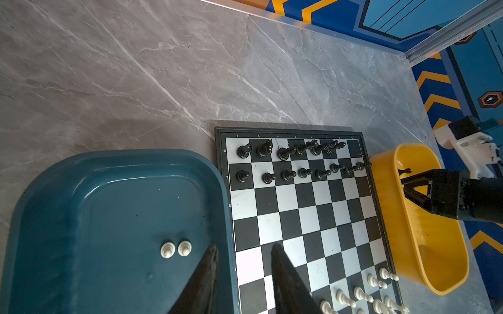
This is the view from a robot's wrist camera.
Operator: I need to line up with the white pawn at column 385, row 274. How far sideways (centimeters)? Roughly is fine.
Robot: right: 24 centimeters
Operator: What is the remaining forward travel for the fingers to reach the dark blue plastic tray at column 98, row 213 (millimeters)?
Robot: approximately 88 millimeters
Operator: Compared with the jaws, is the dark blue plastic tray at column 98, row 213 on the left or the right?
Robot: left
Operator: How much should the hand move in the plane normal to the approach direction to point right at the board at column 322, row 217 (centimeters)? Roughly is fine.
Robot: right: 13 centimeters, then down: 13 centimeters
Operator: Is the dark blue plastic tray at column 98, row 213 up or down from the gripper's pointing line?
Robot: down
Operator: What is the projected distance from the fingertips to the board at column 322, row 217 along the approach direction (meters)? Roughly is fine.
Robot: approximately 0.15 meters
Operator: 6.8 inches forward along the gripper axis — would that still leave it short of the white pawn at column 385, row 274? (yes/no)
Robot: no
